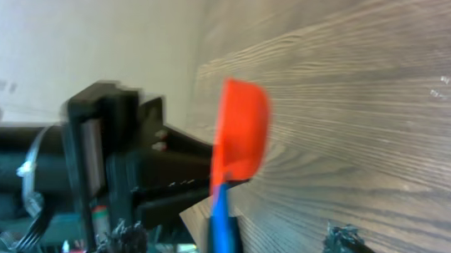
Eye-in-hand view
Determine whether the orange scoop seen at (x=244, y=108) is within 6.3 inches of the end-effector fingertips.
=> yes
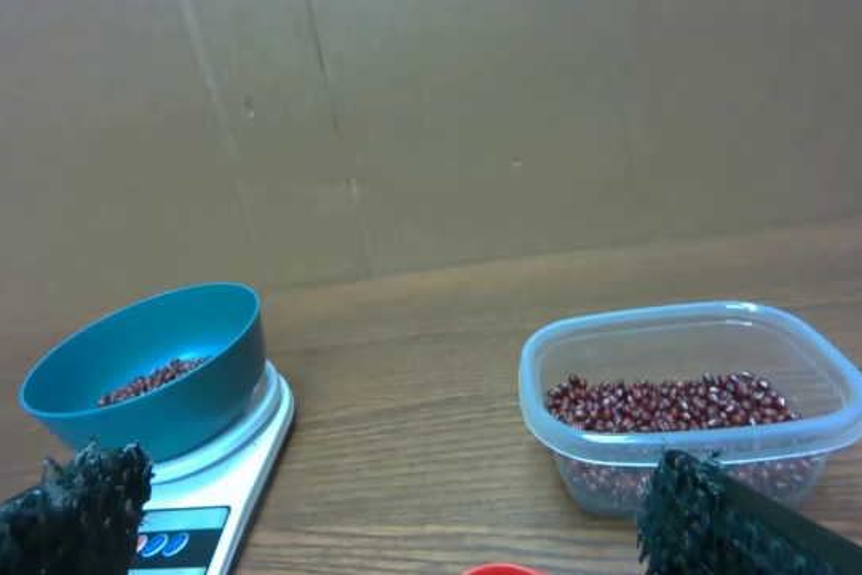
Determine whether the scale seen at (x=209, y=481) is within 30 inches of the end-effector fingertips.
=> yes
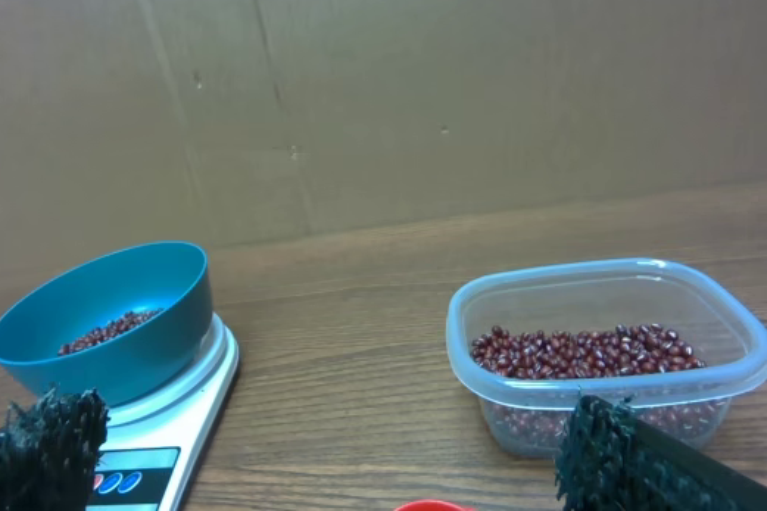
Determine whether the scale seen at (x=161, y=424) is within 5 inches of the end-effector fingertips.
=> no
